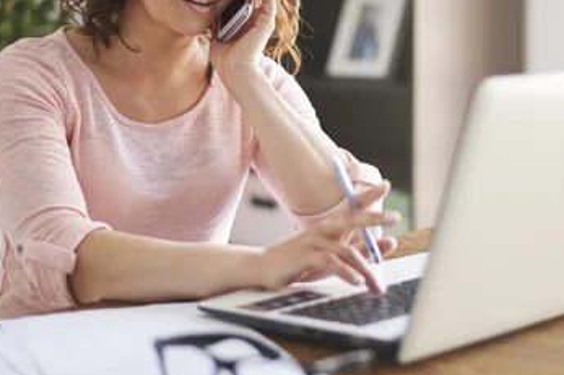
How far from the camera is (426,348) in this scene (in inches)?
43.2

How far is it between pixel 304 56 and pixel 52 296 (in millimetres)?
2162

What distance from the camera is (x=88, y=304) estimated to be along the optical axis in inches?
54.5

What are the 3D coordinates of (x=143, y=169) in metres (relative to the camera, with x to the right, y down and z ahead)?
(-0.20, -0.03, 1.82)

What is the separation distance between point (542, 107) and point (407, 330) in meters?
0.23

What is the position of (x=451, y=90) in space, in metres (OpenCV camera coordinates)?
(0.43, -0.25, 3.10)

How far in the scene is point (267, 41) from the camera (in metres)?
1.93

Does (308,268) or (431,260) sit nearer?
(431,260)

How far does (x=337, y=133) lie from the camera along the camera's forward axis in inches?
141

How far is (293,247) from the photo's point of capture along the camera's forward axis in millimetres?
1310

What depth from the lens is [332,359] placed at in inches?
43.4

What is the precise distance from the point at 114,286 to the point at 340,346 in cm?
33

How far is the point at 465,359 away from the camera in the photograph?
1.12 metres

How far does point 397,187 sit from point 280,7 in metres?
1.35

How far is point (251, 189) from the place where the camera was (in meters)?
3.41

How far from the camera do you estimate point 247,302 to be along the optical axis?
4.14 feet

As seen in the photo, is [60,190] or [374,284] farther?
[60,190]

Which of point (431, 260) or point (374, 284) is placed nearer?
point (431, 260)

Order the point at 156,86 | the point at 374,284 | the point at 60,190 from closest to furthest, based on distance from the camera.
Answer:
the point at 374,284, the point at 60,190, the point at 156,86

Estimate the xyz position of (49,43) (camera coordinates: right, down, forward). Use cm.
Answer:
(-34, -21, 180)

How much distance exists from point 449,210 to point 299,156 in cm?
73

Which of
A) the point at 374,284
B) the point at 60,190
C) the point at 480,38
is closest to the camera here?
the point at 374,284

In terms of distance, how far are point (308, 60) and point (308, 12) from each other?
0.51 ft
